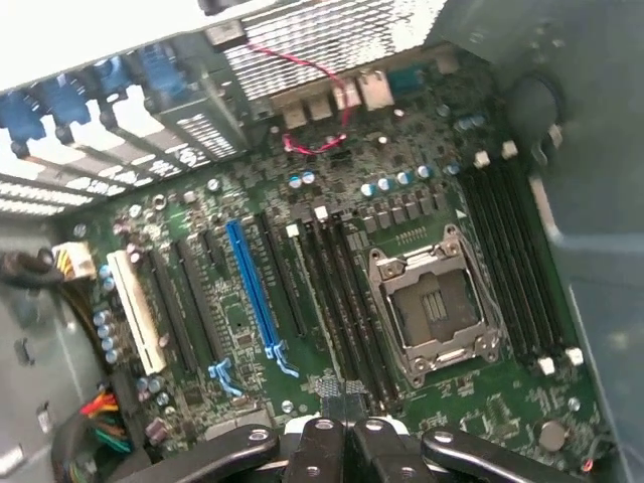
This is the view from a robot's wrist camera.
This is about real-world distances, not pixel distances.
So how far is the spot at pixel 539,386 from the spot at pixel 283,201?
8.9 inches

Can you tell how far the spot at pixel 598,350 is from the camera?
10.4 inches

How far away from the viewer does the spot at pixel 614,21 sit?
6.8 inches

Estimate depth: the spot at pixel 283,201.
11.0 inches

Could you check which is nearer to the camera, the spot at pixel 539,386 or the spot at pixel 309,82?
the spot at pixel 309,82

